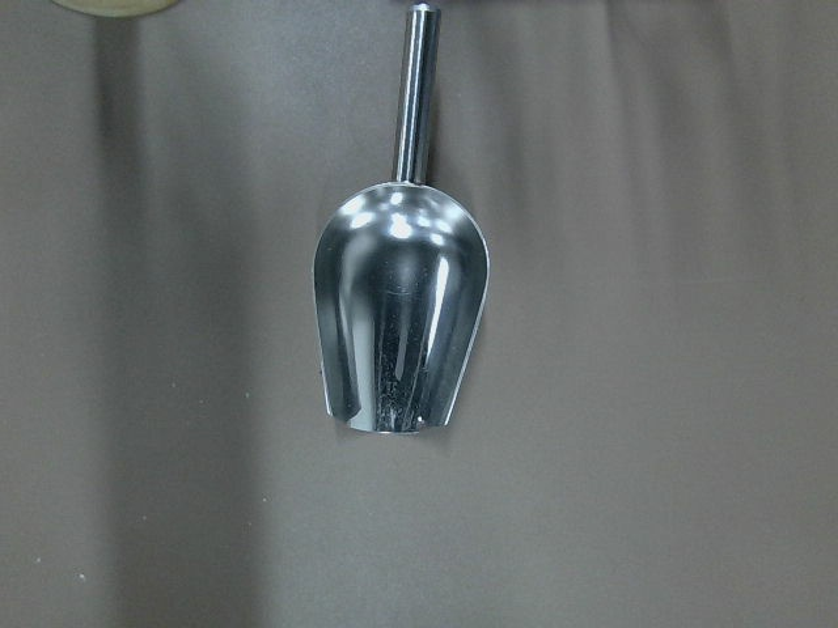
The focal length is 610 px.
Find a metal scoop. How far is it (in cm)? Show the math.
Location: (402, 255)
Opposite edges: (401, 90), (401, 432)
Size in pixels = 432 - 90 = 342 px
Physical size ≈ 19.3 cm
Depth = focal length · physical size / size in pixels = 610 · 19.3 / 342 = 34.4 cm
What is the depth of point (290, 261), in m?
0.367
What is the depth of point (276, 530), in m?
0.362
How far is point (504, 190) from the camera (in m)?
0.378
